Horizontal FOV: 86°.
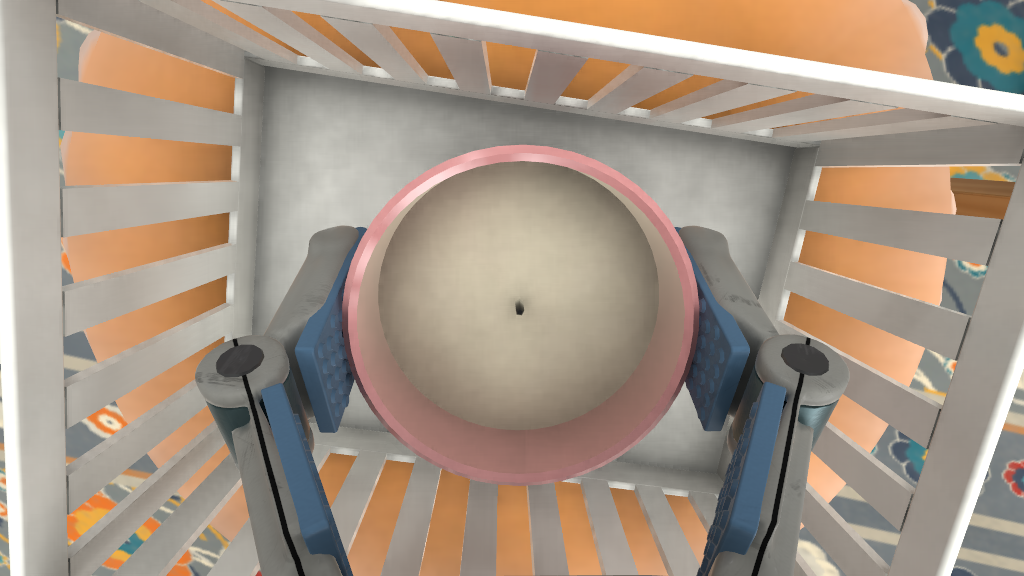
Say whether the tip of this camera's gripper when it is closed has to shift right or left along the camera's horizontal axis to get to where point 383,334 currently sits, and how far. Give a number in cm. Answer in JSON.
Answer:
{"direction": "left", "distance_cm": 3.3}

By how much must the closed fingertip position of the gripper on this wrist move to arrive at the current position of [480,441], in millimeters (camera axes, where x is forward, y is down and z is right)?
(-2, 38, -9)

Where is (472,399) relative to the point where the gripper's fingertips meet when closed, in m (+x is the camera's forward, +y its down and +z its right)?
(0.004, 0.029, -0.012)

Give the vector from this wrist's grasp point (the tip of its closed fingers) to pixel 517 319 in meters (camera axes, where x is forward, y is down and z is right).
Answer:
(-0.001, 0.008, 0.000)

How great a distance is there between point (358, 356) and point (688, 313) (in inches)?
2.72

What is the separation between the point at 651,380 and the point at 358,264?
0.070 metres

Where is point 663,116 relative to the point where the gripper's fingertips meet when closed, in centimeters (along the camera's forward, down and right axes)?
(3.8, -5.3, 4.6)

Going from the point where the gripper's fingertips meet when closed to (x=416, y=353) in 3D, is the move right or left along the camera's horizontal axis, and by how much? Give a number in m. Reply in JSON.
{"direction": "left", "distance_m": 0.025}

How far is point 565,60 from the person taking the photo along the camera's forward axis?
0.114 meters

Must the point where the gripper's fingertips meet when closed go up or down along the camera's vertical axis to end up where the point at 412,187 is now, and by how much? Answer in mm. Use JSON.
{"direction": "up", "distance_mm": 19}

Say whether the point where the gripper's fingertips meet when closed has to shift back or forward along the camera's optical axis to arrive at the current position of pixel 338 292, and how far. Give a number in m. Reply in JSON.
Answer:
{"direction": "back", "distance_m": 0.022}

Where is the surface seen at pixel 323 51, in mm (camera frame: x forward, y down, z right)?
(147, -63, -50)

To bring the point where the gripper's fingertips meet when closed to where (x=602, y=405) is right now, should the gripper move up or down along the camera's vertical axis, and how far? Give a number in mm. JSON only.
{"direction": "down", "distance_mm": 30}

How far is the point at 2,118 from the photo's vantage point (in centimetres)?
9.8

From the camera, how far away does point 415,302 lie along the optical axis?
134 mm

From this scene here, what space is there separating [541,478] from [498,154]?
0.231ft

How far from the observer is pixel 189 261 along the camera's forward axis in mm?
164

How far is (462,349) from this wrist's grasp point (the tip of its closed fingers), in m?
0.021

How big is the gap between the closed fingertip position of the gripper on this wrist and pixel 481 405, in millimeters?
32

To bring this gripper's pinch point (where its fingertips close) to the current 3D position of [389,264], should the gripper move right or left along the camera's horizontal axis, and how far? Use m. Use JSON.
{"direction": "left", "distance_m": 0.031}
